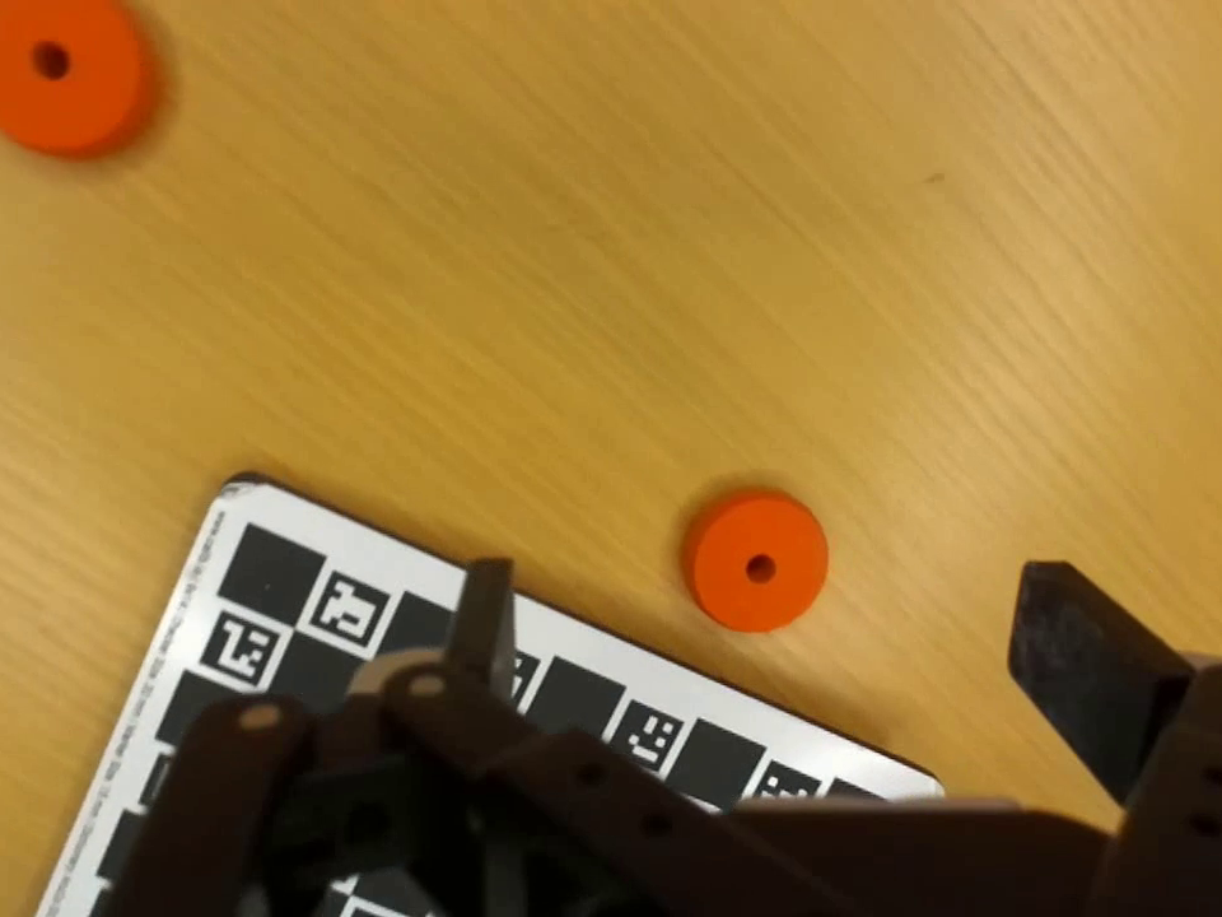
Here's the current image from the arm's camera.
[INFO] the orange circle near (758, 599) - width: 3.8 cm
[INFO] the orange circle near (758, 599) range from camera: 23.4 cm
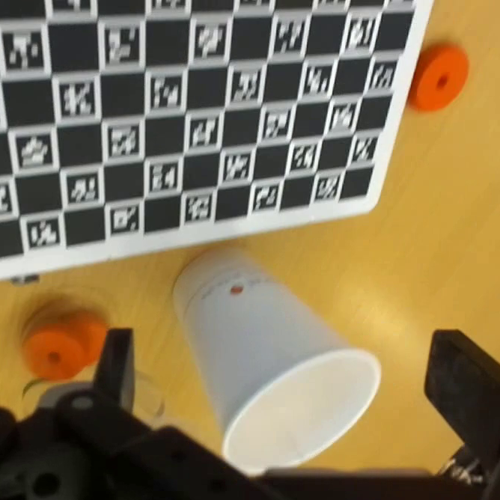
[INFO] the white cup near (251, 330) - width: 7.3 cm
[INFO] the white cup near (251, 330) range from camera: 27.0 cm
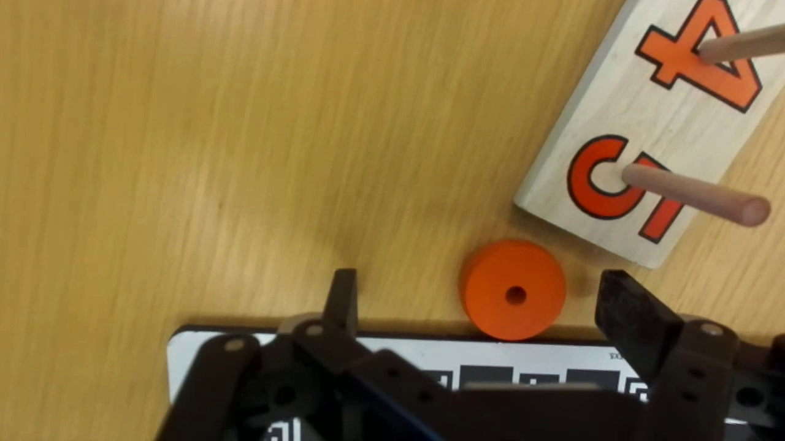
[INFO] the wooden number board near (649, 135) range from camera: 14.0 cm
